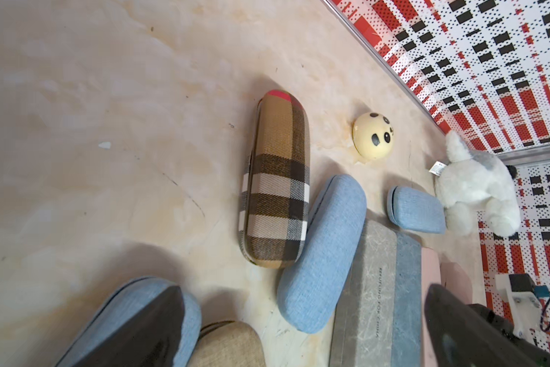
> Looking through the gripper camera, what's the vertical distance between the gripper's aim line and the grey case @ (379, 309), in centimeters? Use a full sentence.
Aligning the fingers with the grey case @ (379, 309), as seen in the wrist camera, takes a vertical move of 19 cm down.
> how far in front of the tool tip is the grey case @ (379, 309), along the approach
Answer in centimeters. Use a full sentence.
Looking down the gripper's axis, the fingertips are behind the grey case @ (379, 309) by 12 cm.
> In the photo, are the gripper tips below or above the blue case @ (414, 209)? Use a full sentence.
In the photo, the gripper tips are below the blue case @ (414, 209).
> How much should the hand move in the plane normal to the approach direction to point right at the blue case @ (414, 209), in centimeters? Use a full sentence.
In the gripper's own frame, pointing the fingers straight at the blue case @ (414, 209) calls for a shift of 17 cm right and 15 cm down.
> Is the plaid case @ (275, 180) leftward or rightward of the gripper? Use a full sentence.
With the gripper as reference, the plaid case @ (275, 180) sits to the left.
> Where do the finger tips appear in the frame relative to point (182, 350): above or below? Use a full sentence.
In the frame, the finger tips are above point (182, 350).
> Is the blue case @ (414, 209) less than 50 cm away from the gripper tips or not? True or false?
True
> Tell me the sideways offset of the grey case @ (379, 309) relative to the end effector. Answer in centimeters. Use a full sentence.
The sideways correction needed to align the end effector with the grey case @ (379, 309) is 9 cm right.
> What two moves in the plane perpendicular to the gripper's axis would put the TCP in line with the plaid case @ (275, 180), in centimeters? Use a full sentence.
Aligning the claw with the plaid case @ (275, 180) in the tool frame takes 2 cm left and 3 cm down.
